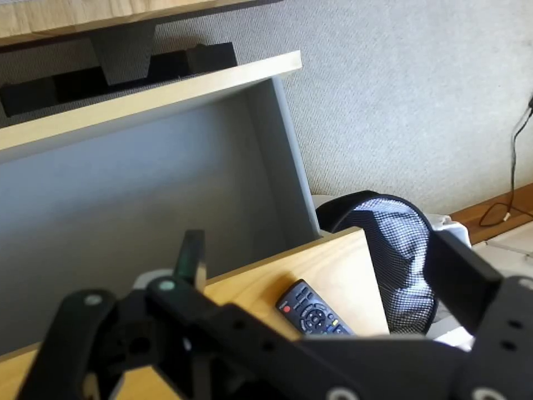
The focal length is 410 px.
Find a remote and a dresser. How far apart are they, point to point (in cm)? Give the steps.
Remote: pixel (312, 313), depth ~ 50.9 cm
Dresser: pixel (348, 272), depth ~ 54.3 cm
Gap in the image plane ~ 7.1 cm
Depth gap = 54.3 - 50.9 = 3.4 cm
Distance = sqrt(gap in the image plane**2 + depth gap**2) = sqrt(7.1**2 + 3.4**2) = 7.9 cm
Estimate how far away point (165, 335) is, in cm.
11.5
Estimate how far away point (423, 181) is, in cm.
138.9
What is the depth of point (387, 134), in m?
1.332
